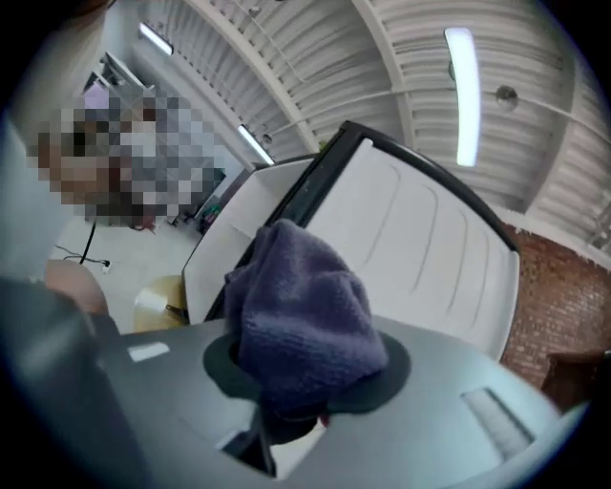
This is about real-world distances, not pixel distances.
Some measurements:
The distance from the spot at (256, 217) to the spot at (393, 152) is 47.5 cm.
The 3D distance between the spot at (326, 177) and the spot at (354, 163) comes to 3.9 cm.
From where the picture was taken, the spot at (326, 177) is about 13.2 cm away.
